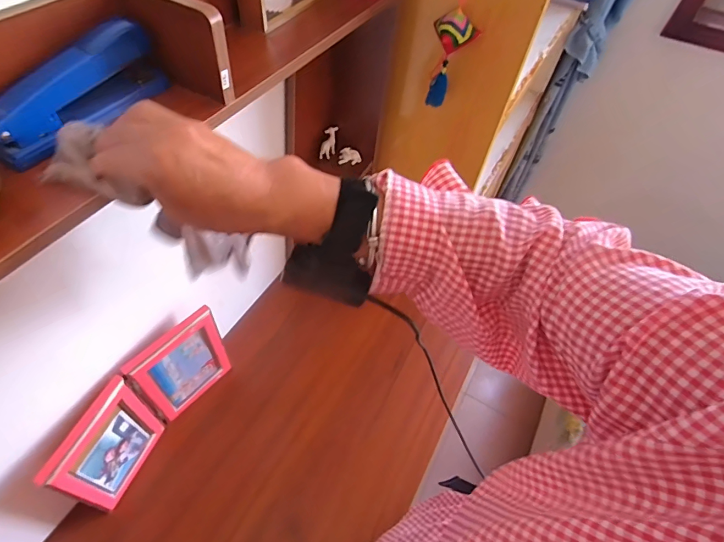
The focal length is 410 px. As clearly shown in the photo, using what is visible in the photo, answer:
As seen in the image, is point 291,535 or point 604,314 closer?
point 604,314

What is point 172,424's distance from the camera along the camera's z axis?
2.333ft

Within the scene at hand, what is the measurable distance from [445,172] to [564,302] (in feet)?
0.452

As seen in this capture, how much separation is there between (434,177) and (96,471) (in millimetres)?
594

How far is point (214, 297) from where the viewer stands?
0.736 m

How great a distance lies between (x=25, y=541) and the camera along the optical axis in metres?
0.551

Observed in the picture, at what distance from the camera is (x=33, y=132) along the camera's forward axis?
0.995 feet

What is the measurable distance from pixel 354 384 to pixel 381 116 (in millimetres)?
483

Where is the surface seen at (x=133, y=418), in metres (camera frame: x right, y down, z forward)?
(-0.342, 0.220, 0.594)

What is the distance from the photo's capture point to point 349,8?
567 millimetres

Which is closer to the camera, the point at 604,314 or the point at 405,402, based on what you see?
the point at 604,314

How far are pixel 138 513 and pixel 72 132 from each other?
59.2 centimetres

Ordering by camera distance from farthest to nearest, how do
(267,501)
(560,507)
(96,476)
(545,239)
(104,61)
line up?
1. (267,501)
2. (96,476)
3. (104,61)
4. (545,239)
5. (560,507)

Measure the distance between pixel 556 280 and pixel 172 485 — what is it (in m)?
0.664

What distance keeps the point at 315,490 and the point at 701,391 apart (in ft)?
1.863

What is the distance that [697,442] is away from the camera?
178 millimetres

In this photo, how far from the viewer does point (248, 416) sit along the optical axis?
71.4 centimetres

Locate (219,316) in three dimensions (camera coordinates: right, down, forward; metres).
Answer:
(-0.263, 0.084, 0.749)

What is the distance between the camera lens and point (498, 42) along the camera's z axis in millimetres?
605

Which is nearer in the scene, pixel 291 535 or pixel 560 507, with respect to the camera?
pixel 560 507

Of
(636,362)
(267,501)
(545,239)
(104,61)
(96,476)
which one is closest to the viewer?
(636,362)

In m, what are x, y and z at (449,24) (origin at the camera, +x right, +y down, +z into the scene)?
(0.118, -0.332, 0.581)

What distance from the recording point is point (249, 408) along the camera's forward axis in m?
0.722
